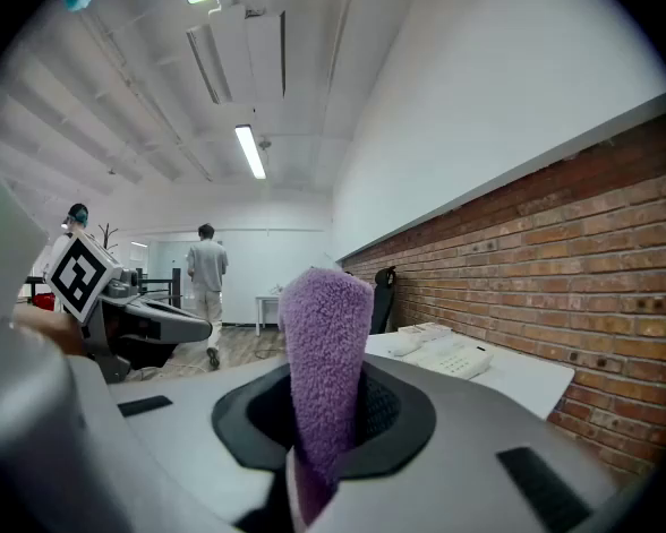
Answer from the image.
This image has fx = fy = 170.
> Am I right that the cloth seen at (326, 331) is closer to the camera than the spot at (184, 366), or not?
yes
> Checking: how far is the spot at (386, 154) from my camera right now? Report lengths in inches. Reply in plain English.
The camera is separated from the spot at (386, 154) by 50.6 inches.
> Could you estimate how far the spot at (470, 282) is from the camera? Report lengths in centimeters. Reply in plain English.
The estimated depth of the spot at (470, 282) from the camera is 74.2 centimeters.
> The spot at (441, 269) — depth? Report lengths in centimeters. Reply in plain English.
Seen from the camera, the spot at (441, 269) lies at a depth of 95.8 centimeters.
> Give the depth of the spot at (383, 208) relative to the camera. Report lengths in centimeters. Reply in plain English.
The estimated depth of the spot at (383, 208) from the camera is 142.2 centimeters.
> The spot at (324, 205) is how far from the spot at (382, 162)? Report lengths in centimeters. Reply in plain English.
The distance from the spot at (382, 162) to the spot at (324, 205) is 251.1 centimeters.
